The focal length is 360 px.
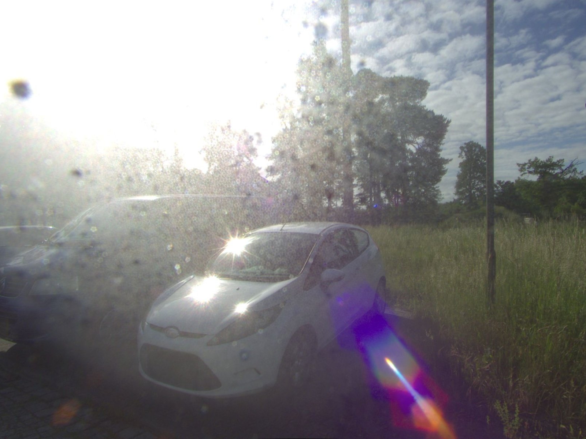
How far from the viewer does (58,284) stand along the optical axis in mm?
4019

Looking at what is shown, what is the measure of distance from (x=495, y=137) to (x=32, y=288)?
5.32m

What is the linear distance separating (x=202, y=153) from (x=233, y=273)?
66.1m

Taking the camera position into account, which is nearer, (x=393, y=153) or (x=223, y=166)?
(x=393, y=153)

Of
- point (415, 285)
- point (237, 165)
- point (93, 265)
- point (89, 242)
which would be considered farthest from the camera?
point (237, 165)

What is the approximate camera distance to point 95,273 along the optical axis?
164 inches

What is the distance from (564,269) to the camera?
3628 millimetres

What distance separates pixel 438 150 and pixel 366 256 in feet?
146

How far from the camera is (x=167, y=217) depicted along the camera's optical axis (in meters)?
6.31

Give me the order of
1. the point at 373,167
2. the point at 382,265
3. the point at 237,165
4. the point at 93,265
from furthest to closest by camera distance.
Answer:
the point at 237,165
the point at 373,167
the point at 382,265
the point at 93,265

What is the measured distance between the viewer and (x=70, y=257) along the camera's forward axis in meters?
4.18

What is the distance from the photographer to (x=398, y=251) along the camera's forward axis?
11.1 meters

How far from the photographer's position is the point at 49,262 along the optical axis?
4094mm

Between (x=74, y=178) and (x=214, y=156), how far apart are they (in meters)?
34.0

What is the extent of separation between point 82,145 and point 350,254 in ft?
85.5

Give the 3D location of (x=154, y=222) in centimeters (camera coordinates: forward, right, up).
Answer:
(616, -235, -5)

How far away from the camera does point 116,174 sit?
2414 inches

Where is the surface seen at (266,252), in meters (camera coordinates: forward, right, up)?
(5.39, -0.39, -0.48)

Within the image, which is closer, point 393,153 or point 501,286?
point 501,286

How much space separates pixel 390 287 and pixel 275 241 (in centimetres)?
249

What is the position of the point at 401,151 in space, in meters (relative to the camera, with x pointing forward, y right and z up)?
(53.92, 16.32, 9.83)

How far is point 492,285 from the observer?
351 centimetres
